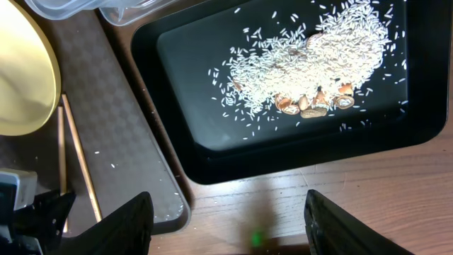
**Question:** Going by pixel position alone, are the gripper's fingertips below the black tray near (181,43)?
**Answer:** Yes.

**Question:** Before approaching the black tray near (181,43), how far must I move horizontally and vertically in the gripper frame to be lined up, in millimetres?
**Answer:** Go 48 mm to the left and 50 mm up.

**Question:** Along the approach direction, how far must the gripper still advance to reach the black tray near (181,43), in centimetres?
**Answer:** 19.4 cm in the pointing direction.

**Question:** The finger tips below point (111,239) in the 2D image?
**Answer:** No.

